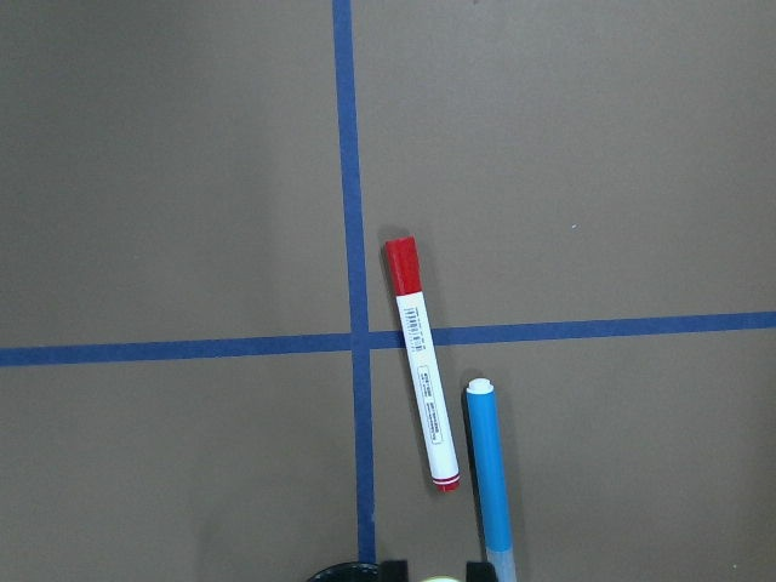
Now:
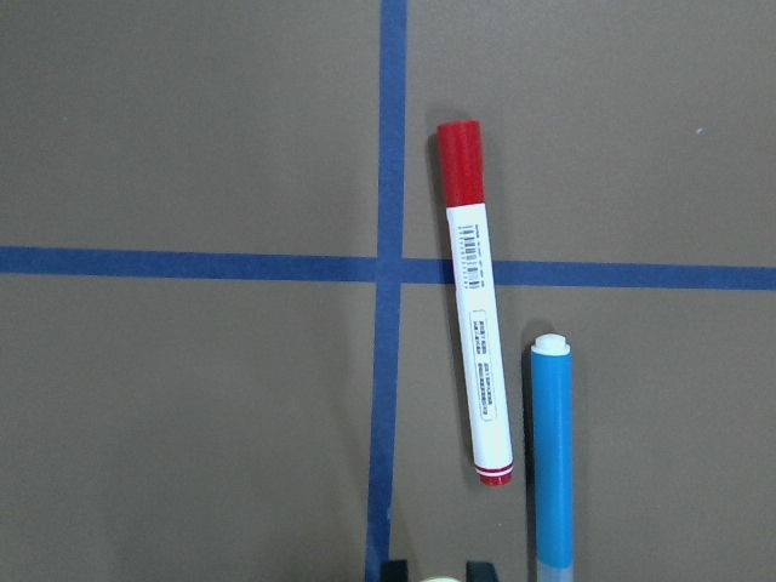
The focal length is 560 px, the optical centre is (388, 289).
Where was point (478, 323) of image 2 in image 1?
[423, 374]
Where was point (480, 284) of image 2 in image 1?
[423, 347]
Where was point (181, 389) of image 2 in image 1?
[219, 435]
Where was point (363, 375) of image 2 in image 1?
[347, 416]
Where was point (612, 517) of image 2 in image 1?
[541, 511]
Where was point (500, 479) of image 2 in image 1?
[450, 486]
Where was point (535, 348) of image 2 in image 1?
[469, 389]
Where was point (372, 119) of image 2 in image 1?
[341, 239]
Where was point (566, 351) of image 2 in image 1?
[491, 389]
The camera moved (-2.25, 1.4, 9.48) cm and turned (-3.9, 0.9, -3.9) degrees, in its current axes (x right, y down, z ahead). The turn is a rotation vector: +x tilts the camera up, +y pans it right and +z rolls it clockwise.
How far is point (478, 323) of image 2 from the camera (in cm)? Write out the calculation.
In image 1: (423, 374)
Lens distortion: small
Without the rotation = (423, 374) rotated by (3.9, -0.9, 3.9) degrees = (409, 337)
Shift in x = 409 − 478 = -69 px
Pixels from centre = 409 − 388 = 21 px
Depth = (focal length × move right − pixels from centre × move ahead) ÷ shift = (560 × (-2.25) − 21 × 9.48) ÷ (-69) = (-1260 − 199.08) ÷ (-69) = -1459.08 ÷ (-69) = 21.1 cm
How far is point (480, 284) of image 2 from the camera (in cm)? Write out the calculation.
In image 1: (423, 347)
Lens distortion: small
Without the rotation = (423, 347) rotated by (3.9, -0.9, 3.9) degrees = (411, 311)
Shift in x = 411 − 480 = -69 px
Pixels from centre = 411 − 388 = 23 px
Depth = (focal length × move right − pixels from centre × move ahead) ÷ shift = (560 × (-2.25) − 23 × 9.48) ÷ (-69) = (-1260 − 218.04) ÷ (-69) = -1478.04 ÷ (-69) = 21.4 cm
